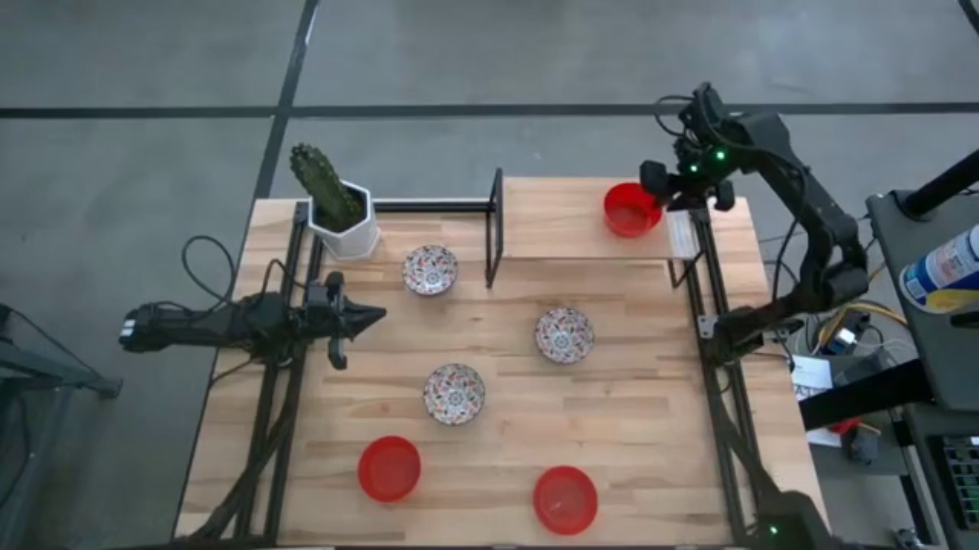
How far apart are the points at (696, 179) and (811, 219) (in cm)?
20.6
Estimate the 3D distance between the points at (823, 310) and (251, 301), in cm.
85.6
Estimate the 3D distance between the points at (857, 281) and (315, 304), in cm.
80.4
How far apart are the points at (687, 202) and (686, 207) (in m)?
0.009
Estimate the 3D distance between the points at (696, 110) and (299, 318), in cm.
75.3
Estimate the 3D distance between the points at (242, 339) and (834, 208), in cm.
91.7
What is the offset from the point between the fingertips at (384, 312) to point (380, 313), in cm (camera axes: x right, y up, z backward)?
-0.6, -0.2, 1.0
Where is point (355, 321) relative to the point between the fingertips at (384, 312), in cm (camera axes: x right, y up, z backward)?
-4.5, -1.4, 3.1
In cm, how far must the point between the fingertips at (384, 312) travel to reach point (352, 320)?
6.1
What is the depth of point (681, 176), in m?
0.85
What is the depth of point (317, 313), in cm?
81.7
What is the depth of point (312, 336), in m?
0.86
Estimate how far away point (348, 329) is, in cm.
84.9
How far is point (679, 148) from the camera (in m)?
0.86
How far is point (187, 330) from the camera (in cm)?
85.6
